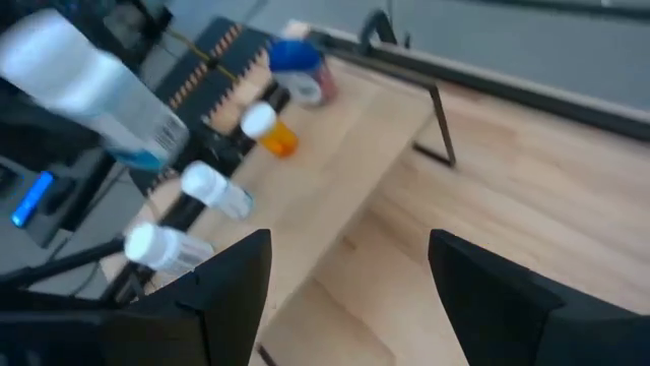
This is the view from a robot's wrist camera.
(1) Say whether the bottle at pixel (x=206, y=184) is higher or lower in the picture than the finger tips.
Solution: higher
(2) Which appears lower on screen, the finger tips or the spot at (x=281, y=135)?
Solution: the finger tips
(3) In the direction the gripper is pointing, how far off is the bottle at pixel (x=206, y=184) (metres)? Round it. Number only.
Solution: 0.25
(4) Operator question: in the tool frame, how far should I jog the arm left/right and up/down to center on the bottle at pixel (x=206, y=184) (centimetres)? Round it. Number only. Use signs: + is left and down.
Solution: 14, 7
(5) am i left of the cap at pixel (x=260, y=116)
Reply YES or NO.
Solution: NO
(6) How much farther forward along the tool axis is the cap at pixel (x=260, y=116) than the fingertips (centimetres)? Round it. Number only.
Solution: 31
